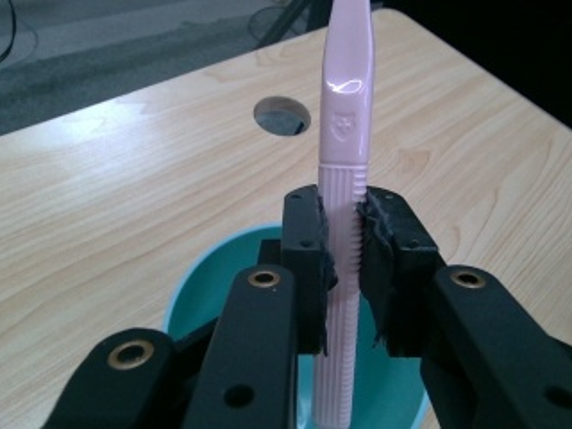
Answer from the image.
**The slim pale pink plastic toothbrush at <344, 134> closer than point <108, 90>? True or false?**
true

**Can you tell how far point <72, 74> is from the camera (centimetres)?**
120.2cm

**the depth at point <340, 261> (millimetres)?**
99mm

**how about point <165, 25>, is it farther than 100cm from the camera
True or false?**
true

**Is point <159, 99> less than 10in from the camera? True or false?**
false

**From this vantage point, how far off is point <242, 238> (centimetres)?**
14.9cm

